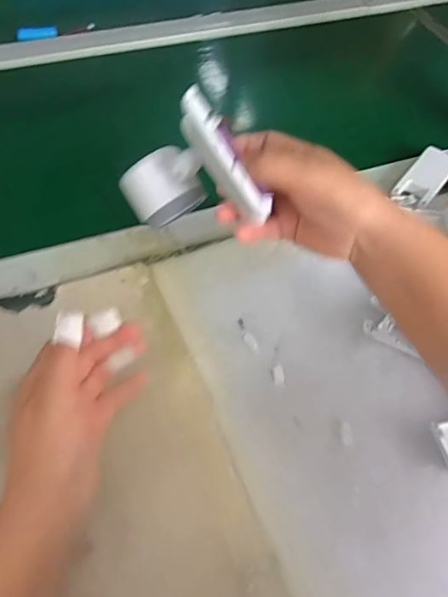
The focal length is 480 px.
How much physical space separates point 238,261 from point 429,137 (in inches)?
18.70

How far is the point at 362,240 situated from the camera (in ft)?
1.08

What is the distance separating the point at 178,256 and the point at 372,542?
0.28 meters

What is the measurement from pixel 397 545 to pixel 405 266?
197mm

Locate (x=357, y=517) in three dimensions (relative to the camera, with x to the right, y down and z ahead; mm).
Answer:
(93, 155, 368)

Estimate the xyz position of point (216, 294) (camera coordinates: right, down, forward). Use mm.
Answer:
(-9, -5, 452)

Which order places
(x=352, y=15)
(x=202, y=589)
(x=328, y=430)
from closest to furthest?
(x=202, y=589) < (x=328, y=430) < (x=352, y=15)

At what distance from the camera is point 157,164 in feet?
1.26

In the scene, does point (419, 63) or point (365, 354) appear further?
point (419, 63)

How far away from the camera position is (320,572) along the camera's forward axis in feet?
1.15

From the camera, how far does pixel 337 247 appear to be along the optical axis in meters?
0.34

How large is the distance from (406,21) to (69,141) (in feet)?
2.30

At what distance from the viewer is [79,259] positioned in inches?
17.61

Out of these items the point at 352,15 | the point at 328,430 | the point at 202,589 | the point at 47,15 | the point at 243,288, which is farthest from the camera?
the point at 47,15

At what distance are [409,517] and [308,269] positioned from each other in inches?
8.40

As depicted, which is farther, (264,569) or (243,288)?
(243,288)

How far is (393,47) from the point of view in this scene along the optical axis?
77.0 centimetres

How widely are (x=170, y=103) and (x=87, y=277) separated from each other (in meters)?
0.77

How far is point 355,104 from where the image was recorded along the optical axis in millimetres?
836

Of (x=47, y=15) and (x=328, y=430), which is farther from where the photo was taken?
(x=47, y=15)

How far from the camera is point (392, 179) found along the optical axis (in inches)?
21.07

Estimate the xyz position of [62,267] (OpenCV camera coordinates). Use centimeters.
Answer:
(-15.3, -3.0, 44.0)

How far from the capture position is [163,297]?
1.444ft
